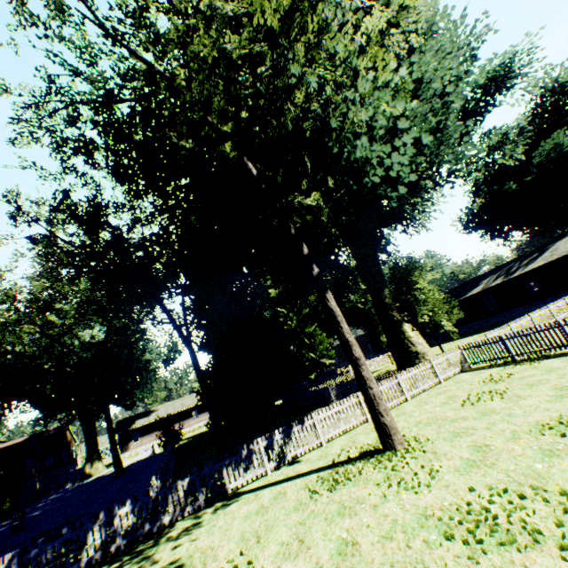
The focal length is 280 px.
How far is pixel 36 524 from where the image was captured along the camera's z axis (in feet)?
63.2

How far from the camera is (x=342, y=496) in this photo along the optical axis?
6.95 m

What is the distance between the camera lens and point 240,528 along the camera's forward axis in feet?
24.0

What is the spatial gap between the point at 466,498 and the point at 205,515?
7.93 m

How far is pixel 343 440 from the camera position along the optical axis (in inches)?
453

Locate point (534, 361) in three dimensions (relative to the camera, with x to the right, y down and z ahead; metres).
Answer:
(10.79, 3.34, 12.23)

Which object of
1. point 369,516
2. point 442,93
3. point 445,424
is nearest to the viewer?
point 369,516

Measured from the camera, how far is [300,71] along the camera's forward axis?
11.9 metres

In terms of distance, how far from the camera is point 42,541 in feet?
27.3

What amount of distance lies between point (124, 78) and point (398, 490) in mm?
13685

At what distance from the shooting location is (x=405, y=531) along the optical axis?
16.0 ft

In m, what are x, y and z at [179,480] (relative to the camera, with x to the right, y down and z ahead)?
(-3.64, 6.87, 9.92)

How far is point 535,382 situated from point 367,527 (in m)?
8.38

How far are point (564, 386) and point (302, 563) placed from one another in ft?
29.2

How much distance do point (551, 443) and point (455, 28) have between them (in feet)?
108

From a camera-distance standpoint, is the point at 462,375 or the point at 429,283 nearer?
the point at 462,375

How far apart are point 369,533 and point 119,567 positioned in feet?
24.0

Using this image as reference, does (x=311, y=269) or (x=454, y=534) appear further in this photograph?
(x=311, y=269)

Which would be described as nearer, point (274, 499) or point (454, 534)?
point (454, 534)

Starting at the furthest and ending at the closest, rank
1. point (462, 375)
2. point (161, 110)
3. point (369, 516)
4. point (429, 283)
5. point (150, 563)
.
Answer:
point (429, 283)
point (462, 375)
point (161, 110)
point (150, 563)
point (369, 516)

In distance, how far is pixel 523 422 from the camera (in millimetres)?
7207

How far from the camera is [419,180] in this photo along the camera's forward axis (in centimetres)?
1945

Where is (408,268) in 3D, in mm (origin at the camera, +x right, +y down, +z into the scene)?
(8637, -1076, 19672)
